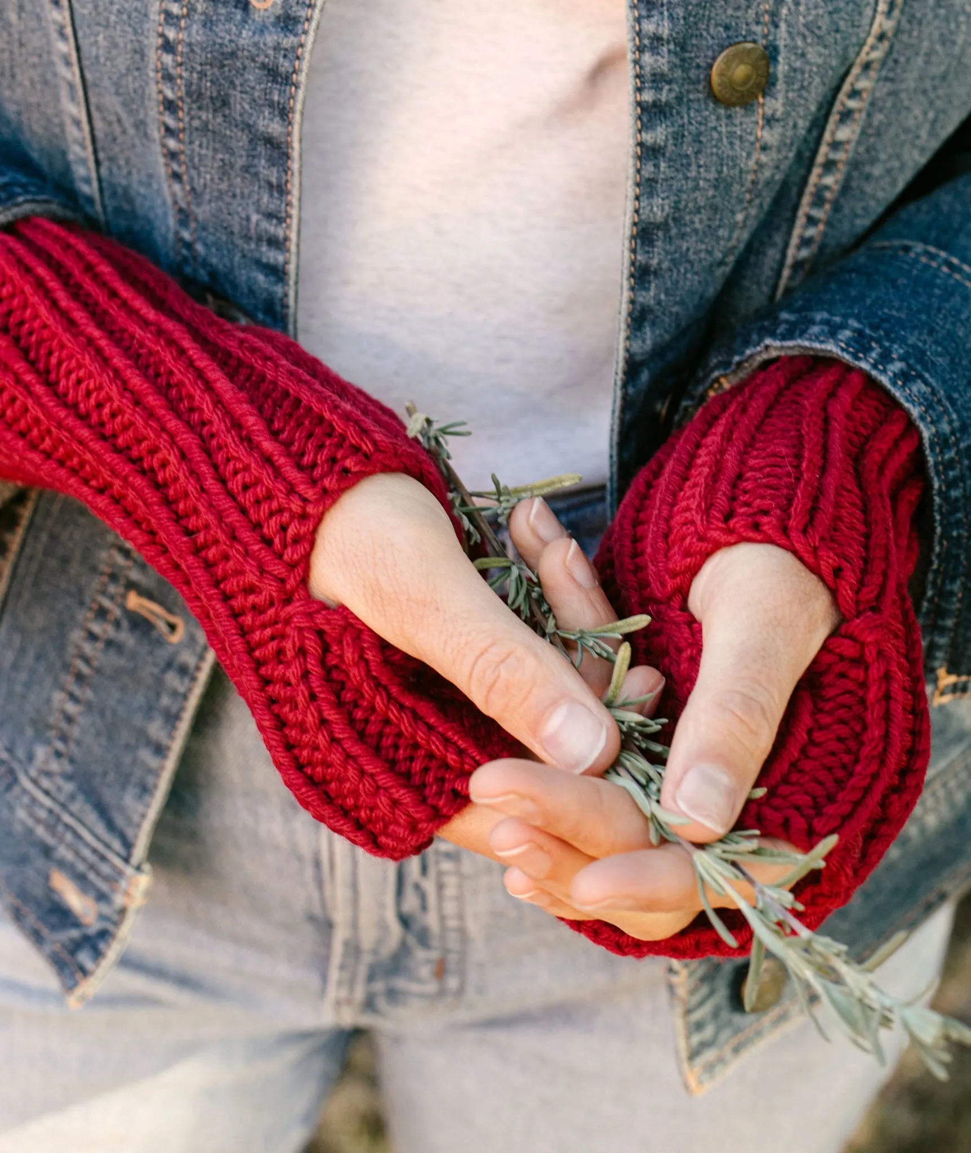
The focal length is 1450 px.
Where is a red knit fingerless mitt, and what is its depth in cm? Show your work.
Location: (855, 542)
Endpoints: (776, 362), (818, 925)
Apparent size = √((818 − 776)² + (925 − 362)²) = 565 px
Physical size ≈ 13.0 cm
Distance = focal length × physical size / apparent size = 1450 × 13.0 / 565 = 33.4 cm
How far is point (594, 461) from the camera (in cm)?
43.6
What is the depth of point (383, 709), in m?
0.320
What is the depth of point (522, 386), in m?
0.425
